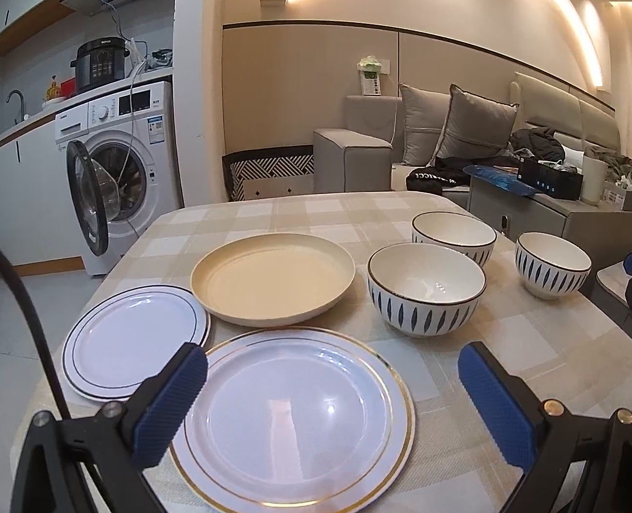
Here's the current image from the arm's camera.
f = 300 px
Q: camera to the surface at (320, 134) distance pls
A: 138.1 centimeters
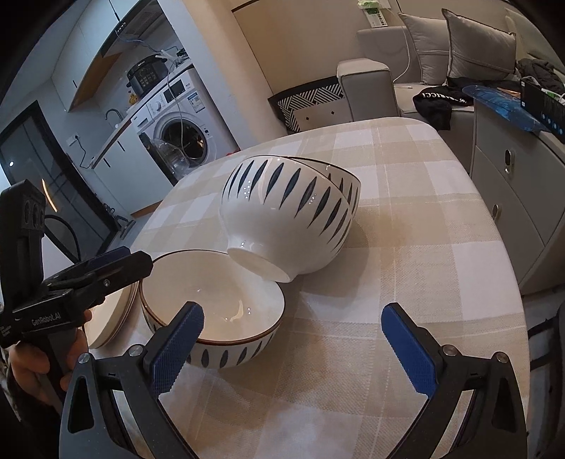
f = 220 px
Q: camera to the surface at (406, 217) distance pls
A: 20.8 centimeters
